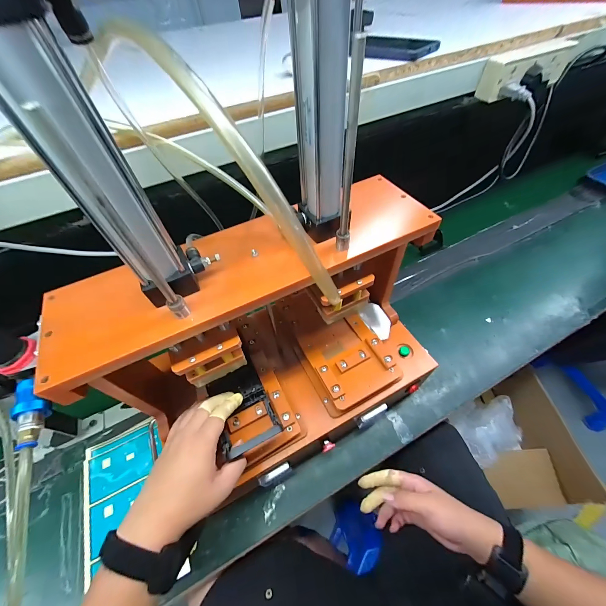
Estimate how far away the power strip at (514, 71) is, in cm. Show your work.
Edge pixels: (477, 84), (577, 53)
True span: about 16.7 cm
Apparent span = sqrt((577 - 477)^2 + (84 - 53)^2) = 105 px
Focal length: about 270 px
Depth = focal length * true span / apparent span = 270 * 16.7 / 105 = 42.9 cm
